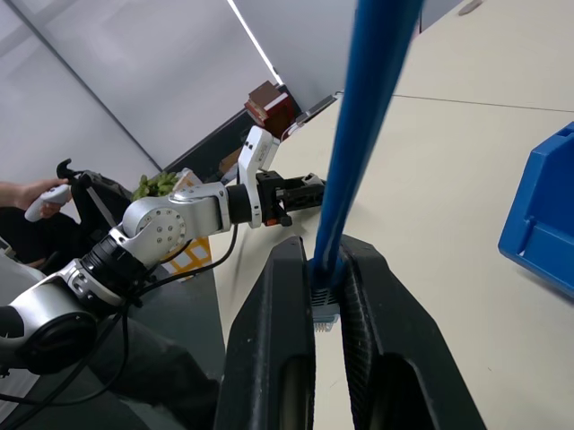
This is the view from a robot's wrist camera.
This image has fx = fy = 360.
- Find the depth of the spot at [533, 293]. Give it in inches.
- Approximately 7.5 in
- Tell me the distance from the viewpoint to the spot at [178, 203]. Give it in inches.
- Approximately 14.7 in
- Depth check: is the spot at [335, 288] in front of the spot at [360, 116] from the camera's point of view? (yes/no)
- No
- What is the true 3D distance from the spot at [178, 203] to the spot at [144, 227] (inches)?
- Approximately 1.7 in
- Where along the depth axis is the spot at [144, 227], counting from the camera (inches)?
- Approximately 13.8 in
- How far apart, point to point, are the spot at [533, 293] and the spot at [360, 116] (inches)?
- Approximately 7.7 in
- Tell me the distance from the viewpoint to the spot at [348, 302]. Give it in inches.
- Approximately 3.0 in
